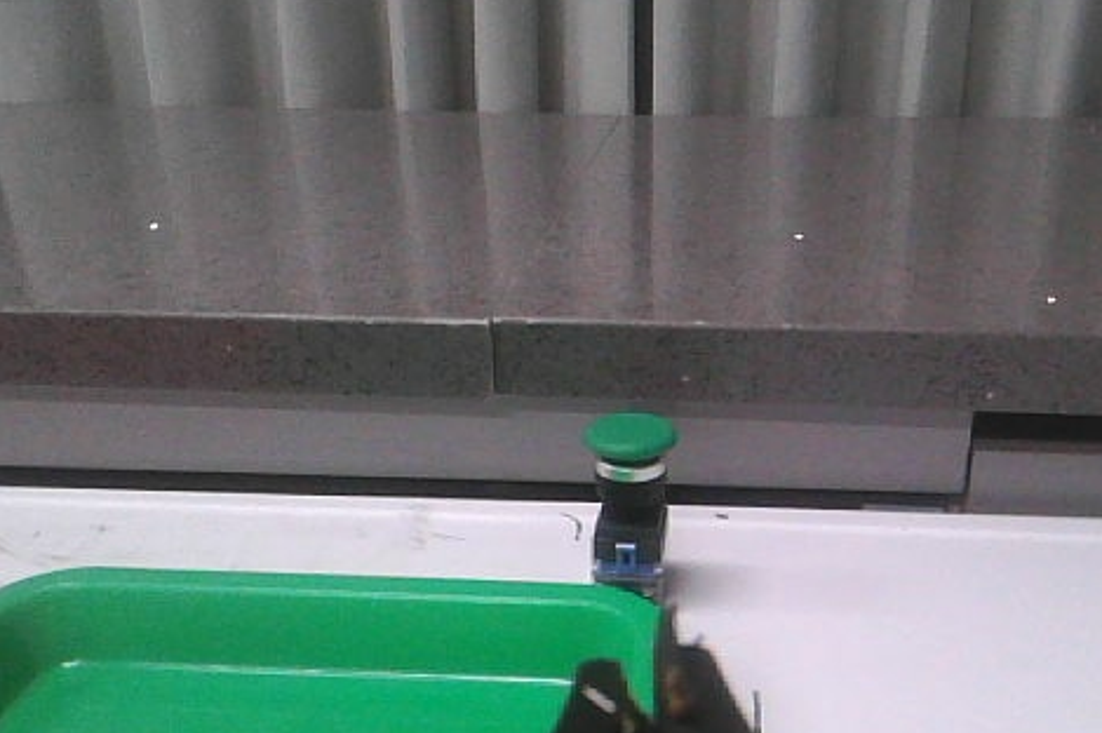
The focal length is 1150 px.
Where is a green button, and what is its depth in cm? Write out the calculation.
Position in the image: (621, 438)
Edges: (583, 438), (677, 438)
Span in pixels = 677 - 583 = 94 px
True span: about 3.7 cm
Depth = focal length * true span / span in pixels = 1150 * 3.7 / 94 = 45.3 cm
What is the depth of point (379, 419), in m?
0.565
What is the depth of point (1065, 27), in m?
1.039
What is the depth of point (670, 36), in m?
1.081
